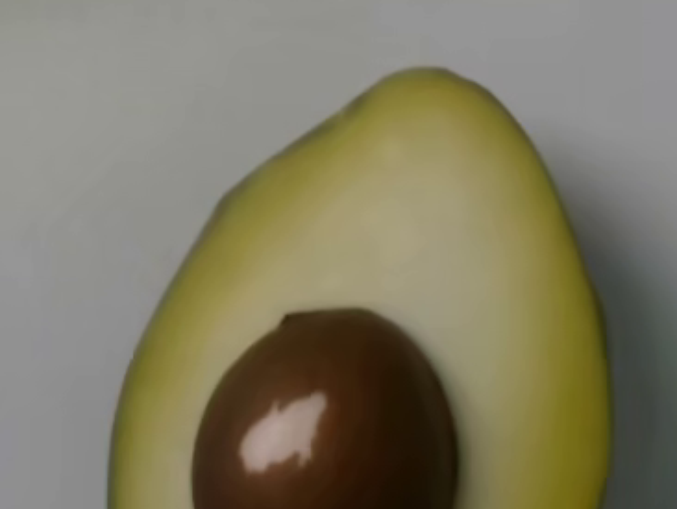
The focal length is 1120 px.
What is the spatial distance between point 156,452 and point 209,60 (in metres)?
0.069

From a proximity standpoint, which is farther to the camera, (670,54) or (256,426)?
(670,54)

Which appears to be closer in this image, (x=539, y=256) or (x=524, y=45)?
(x=539, y=256)

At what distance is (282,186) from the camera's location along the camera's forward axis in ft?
0.511

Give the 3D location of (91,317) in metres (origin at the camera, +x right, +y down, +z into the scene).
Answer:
(-0.042, 0.011, 0.188)

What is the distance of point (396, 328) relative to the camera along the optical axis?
0.469 feet

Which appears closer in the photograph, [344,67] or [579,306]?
[579,306]

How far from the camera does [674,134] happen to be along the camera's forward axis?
0.180 metres

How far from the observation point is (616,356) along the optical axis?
0.603 feet

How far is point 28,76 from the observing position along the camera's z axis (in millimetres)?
186

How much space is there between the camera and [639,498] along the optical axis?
18.5cm

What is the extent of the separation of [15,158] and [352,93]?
57 millimetres

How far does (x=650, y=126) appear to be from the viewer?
181 mm

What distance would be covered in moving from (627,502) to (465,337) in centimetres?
6.1

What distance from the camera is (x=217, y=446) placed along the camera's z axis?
5.38 inches

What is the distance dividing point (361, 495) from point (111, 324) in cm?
7.2

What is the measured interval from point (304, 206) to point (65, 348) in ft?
0.195

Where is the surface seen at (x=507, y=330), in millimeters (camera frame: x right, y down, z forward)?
(21, 9, 141)

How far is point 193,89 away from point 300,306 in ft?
0.172

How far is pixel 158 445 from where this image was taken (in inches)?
5.75

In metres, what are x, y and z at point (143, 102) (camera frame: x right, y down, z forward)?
(-0.032, -0.025, 0.185)
